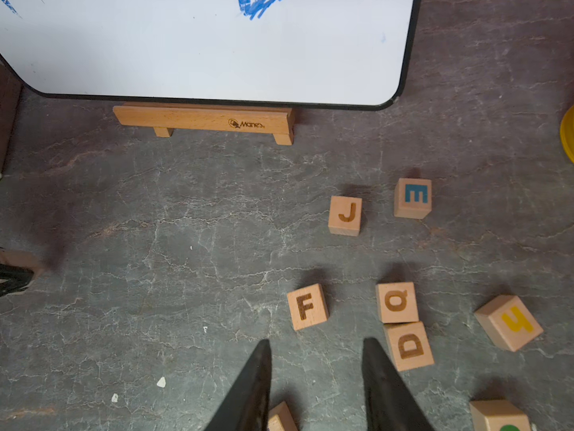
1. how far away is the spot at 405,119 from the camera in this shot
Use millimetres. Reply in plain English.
The camera sees the spot at 405,119 at a depth of 286 mm.
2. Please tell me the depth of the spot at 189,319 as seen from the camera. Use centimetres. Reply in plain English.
The range from the camera to the spot at 189,319 is 28.7 cm.
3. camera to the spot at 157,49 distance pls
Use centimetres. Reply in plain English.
The camera sees the spot at 157,49 at a depth of 25.6 cm.
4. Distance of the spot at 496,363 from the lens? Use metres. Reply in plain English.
Seen from the camera, the spot at 496,363 lies at a depth of 0.217 m.
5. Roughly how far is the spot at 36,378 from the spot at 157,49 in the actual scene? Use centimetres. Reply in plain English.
From the spot at 36,378 to the spot at 157,49 it is 33.1 cm.
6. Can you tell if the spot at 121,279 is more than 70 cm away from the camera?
no
